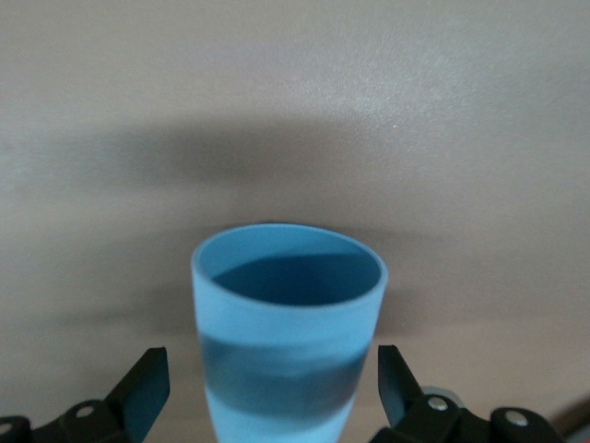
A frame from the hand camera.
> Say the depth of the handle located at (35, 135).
Not in the image.
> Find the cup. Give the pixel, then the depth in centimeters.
(287, 332), 11.6 cm
